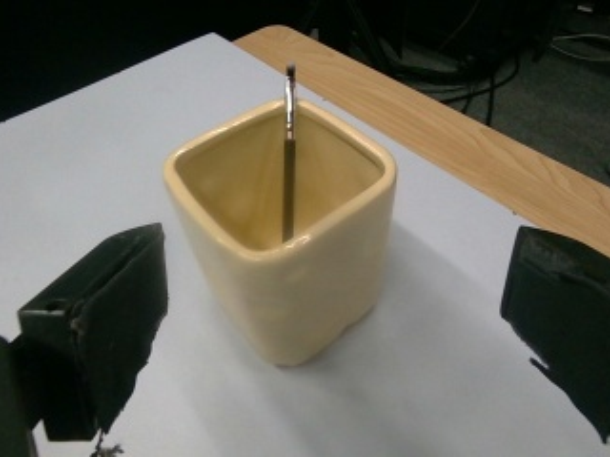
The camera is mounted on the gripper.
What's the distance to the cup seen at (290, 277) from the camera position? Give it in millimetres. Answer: approximately 158 mm
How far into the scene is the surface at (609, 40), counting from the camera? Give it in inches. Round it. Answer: approximately 64 in
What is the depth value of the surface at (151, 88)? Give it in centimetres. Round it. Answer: approximately 42 cm
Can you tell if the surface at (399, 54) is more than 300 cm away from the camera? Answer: no
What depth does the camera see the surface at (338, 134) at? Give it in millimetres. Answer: approximately 194 mm
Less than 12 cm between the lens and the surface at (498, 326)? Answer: no
